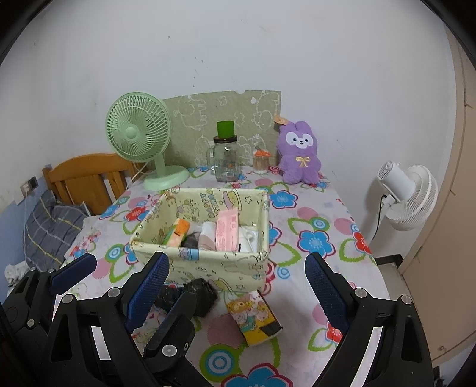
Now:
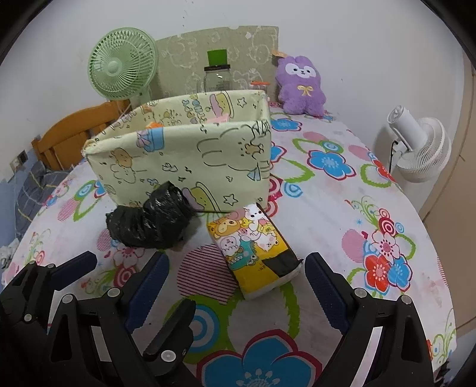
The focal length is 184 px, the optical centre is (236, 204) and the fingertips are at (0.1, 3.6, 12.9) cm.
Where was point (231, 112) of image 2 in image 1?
[239, 207]
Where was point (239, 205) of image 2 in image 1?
[245, 290]
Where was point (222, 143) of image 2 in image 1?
[237, 263]
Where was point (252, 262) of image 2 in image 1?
[253, 328]
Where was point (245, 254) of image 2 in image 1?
[249, 324]
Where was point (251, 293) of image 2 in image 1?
[252, 344]
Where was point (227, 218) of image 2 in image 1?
[239, 301]
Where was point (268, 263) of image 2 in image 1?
[263, 329]
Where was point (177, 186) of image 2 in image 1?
[205, 279]
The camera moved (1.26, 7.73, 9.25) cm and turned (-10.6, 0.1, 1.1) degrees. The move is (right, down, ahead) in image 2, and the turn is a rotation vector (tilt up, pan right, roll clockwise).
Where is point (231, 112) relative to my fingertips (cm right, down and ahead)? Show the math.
Same point in image 1: (239, 207)
Lens distortion: too large to triangulate
Estimated depth: about 24.9 cm
Right of the camera: about -0.8 cm
Down from the camera: about -13.5 cm
Offset = (right, down, depth) - fingertips = (-0.8, -13.5, 24.9) - (0.1, 3.6, 12.9) = (-0.9, -17.1, 12.0) cm
Between the fingers? no
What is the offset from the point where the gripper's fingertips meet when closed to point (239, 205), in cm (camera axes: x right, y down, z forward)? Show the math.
Same point in image 1: (245, 290)
Lens distortion: too large to triangulate
Estimated depth: about 17.8 cm
Right of the camera = (x - centre x) * depth / focal length = (239 - 236) * 17.8 / 184 = 0.3 cm
Down from the camera = (y - centre y) * depth / focal length = (205 - 204) * 17.8 / 184 = 0.1 cm
Offset = (right, down, depth) - fingertips = (0.3, 0.1, 17.8) - (0.1, 3.6, 12.9) = (0.2, -3.5, 4.9) cm
Between the fingers? no
